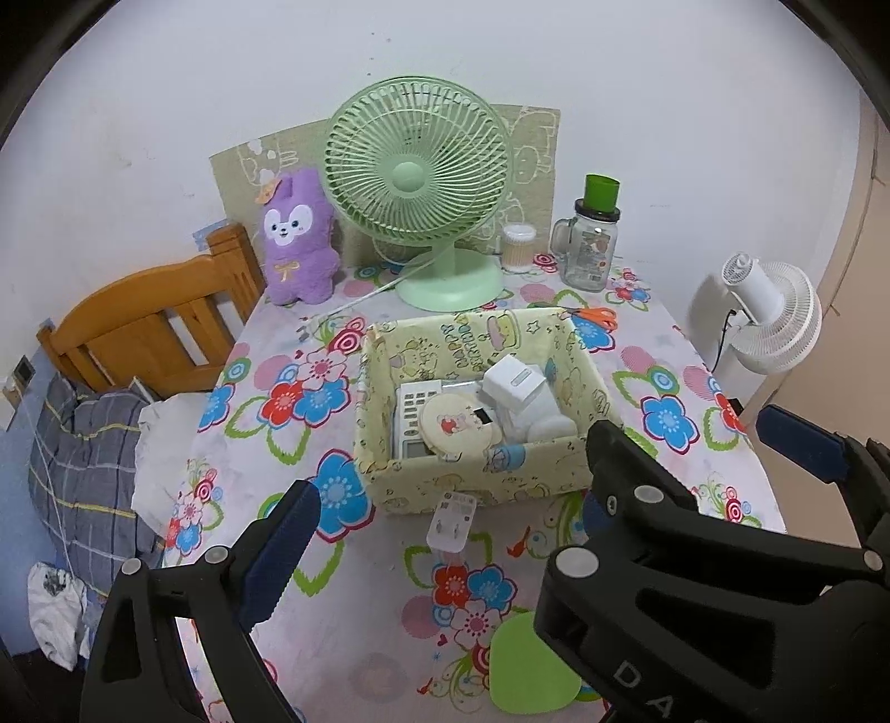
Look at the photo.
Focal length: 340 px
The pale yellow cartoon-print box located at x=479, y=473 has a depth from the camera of 22.6cm.
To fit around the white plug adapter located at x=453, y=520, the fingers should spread 2.9cm.
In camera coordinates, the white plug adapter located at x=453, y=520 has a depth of 23.5cm.
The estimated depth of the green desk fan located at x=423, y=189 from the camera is 31.2cm.
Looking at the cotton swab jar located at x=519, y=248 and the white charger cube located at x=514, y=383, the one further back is the cotton swab jar.
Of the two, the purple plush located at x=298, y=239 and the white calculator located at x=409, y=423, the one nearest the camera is the white calculator.
